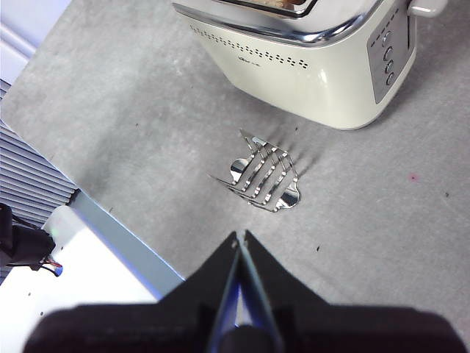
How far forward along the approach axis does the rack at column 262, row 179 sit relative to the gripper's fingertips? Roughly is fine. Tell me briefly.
Something like 0.31m.

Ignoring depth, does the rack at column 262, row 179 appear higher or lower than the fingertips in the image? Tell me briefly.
The rack at column 262, row 179 is higher in the image.

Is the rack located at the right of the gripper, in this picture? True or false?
True

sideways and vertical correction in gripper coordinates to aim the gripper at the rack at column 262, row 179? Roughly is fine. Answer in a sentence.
It's 0.03m to the right and 0.10m down in the gripper's frame.

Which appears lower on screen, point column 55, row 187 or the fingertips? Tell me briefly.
In the photo, the fingertips appear lower than point column 55, row 187.

